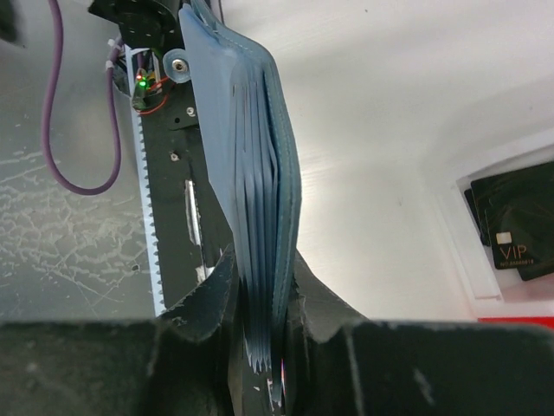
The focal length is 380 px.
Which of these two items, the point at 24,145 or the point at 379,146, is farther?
the point at 24,145

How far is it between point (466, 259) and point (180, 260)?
27.7cm

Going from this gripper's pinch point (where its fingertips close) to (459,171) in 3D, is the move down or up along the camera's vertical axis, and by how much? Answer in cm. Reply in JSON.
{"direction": "up", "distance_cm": 4.6}

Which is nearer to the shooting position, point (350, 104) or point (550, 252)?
point (550, 252)

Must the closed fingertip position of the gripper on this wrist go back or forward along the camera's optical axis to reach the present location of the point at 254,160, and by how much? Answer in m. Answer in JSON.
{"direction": "back", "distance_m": 0.062}

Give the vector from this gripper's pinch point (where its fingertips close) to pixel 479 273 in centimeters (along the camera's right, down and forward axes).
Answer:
(16.5, 3.4, 14.8)

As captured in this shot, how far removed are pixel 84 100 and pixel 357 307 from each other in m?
0.403

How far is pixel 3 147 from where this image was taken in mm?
486

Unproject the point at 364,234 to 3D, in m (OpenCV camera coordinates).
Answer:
(0.084, 0.025, 0.361)

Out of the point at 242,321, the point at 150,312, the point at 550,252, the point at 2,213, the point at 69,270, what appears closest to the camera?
the point at 242,321

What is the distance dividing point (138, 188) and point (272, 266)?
375 mm

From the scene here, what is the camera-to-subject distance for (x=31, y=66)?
48.6cm

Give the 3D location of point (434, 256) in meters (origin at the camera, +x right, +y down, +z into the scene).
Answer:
(0.144, 0.045, 0.343)

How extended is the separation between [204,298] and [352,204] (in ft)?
0.958

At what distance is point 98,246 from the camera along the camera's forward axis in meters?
0.434

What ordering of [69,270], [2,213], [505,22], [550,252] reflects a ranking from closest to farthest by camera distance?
[550,252] < [505,22] < [69,270] < [2,213]

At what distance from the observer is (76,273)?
439mm

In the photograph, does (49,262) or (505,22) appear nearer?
(505,22)

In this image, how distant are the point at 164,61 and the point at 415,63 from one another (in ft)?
0.817

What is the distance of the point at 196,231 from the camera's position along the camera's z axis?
15.85 inches

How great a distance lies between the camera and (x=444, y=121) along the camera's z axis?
1.150 feet

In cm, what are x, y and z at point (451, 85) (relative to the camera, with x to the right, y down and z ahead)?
(16.3, -11.4, 35.1)

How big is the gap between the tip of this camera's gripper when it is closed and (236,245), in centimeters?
5.7

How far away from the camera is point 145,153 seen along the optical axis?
427mm

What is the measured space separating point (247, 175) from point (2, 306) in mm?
529

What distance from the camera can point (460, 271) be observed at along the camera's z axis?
1.016 ft

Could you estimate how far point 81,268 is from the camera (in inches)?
17.22
